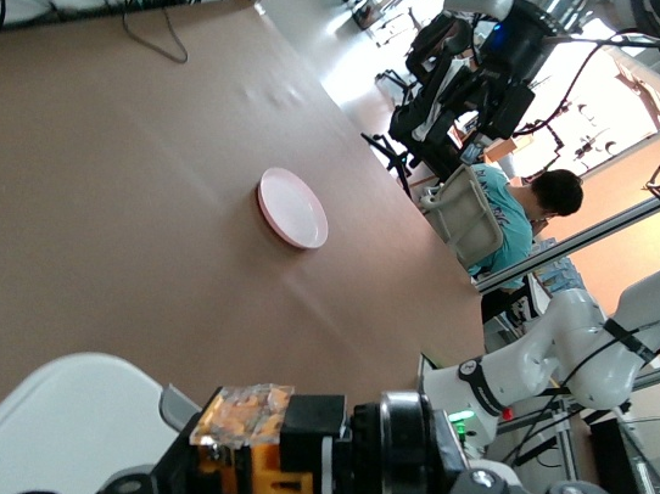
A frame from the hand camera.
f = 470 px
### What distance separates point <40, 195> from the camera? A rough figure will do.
about 595 mm

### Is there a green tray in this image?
no

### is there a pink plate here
yes

